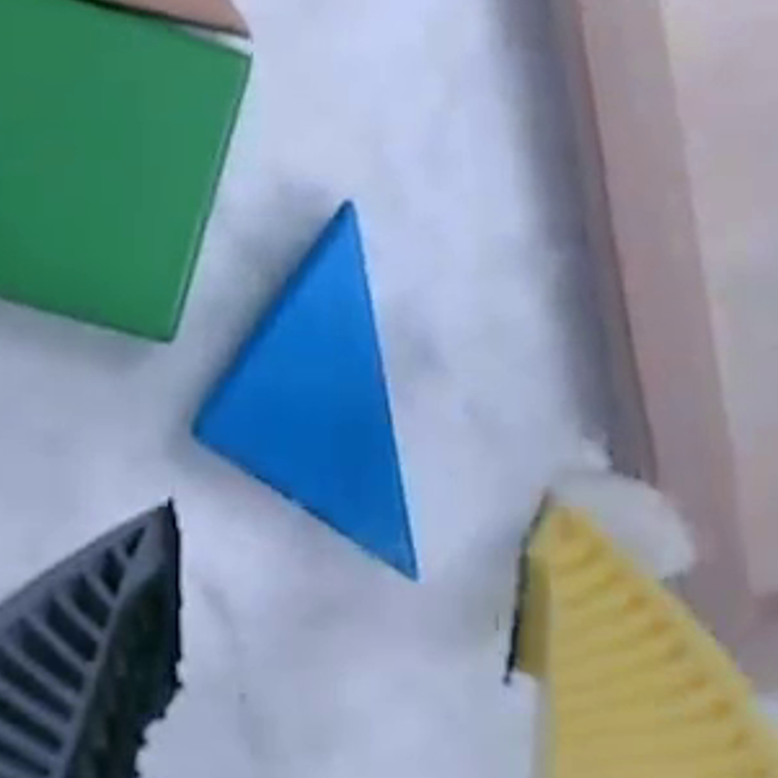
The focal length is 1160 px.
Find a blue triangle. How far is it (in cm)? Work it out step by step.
Location: (308, 401)
Edges: (195, 422), (389, 388)
Size in pixels = sqrt((389 - 195)^2 + (422 - 388)^2) = 197 px
Physical size: about 2.4 cm
Depth = focal length * physical size / size in pixels = 1160 * 2.4 / 197 = 14.1 cm
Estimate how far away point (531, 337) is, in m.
0.15
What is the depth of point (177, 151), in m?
0.14
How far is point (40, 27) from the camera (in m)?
0.13
